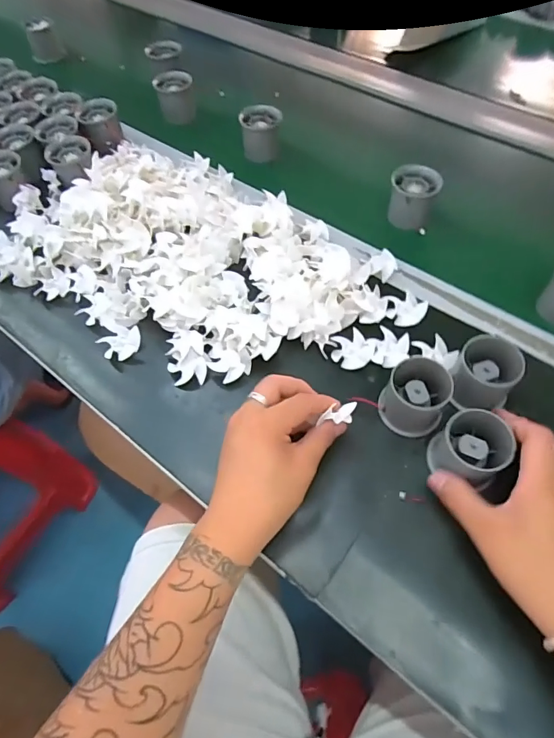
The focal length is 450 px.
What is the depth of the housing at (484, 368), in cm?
39.4
